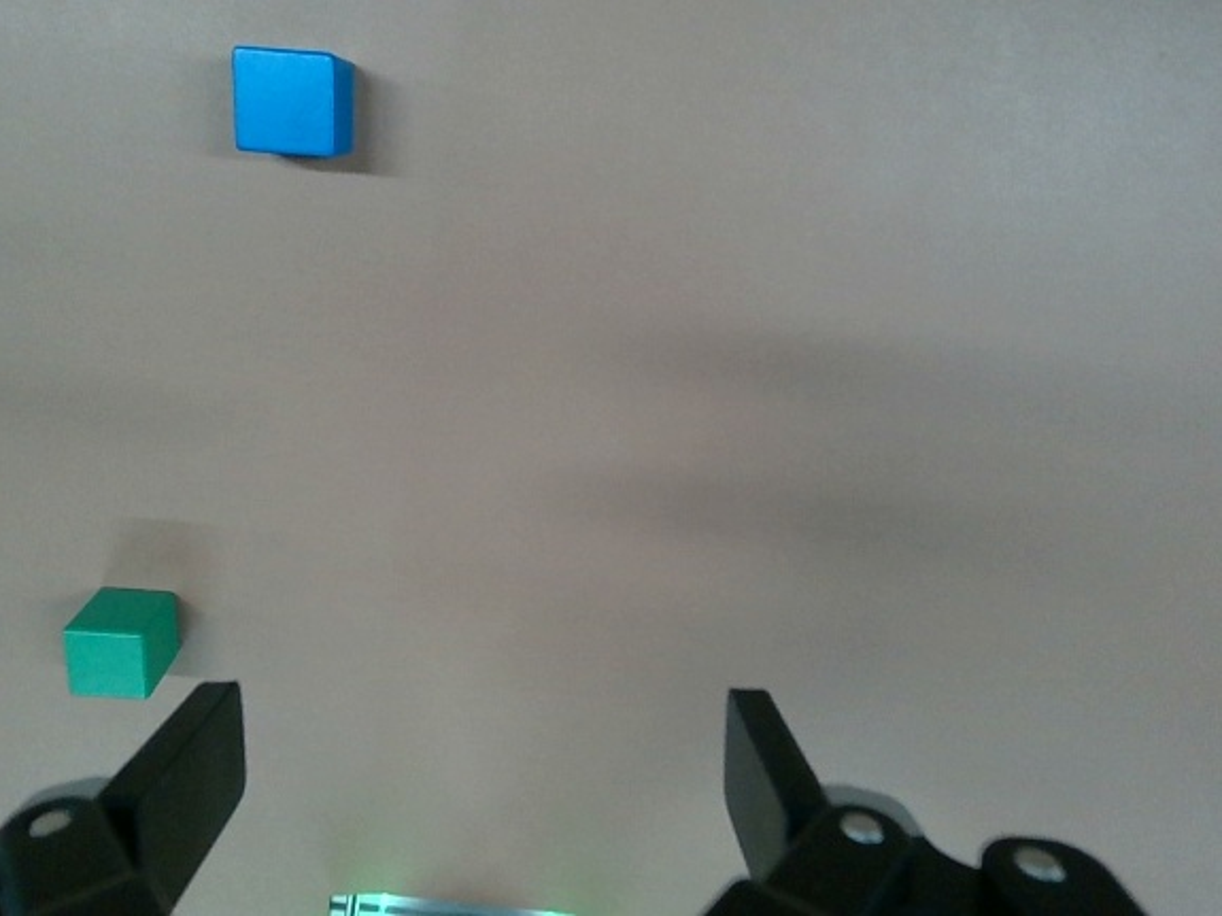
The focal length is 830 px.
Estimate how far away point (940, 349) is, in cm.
50.6
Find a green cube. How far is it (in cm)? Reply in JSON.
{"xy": [124, 634], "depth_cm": 50.3}
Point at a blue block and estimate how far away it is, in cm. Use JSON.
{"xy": [294, 96], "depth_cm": 40.2}
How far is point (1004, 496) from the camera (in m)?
0.541
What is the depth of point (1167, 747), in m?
0.613
